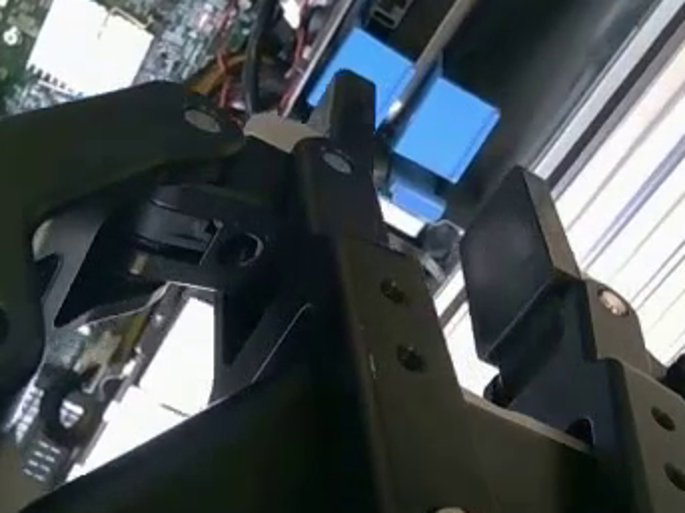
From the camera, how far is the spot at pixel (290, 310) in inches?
Around 3.9 inches.

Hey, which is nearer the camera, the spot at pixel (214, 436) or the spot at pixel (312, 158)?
Going with the spot at pixel (214, 436).

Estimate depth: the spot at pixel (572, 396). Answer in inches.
I'd say 4.1 inches.

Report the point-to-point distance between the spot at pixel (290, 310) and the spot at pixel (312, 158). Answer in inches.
Close to 0.9 inches.

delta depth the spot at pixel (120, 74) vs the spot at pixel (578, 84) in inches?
The spot at pixel (120, 74) sits 5.3 inches further back.

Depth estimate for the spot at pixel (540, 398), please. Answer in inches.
I'd estimate 4.4 inches.

